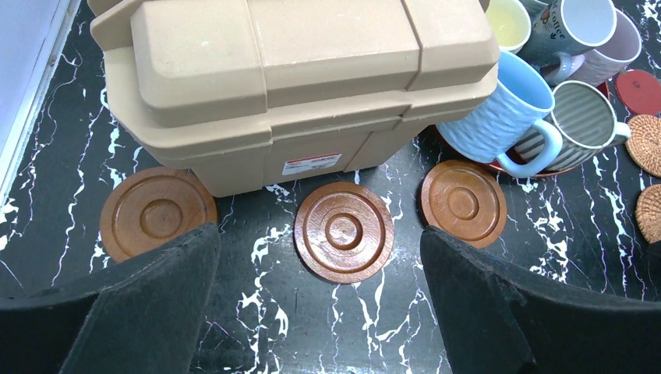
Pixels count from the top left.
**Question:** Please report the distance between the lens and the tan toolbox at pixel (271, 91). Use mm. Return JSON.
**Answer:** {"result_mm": 176}

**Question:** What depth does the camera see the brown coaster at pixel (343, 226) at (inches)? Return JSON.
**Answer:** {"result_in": 14.5}

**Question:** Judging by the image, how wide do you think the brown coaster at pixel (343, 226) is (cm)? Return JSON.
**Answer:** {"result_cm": 10.8}

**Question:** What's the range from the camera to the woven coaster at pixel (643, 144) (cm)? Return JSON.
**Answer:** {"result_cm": 47.5}

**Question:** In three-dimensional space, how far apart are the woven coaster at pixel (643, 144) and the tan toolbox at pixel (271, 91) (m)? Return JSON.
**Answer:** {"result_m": 0.568}

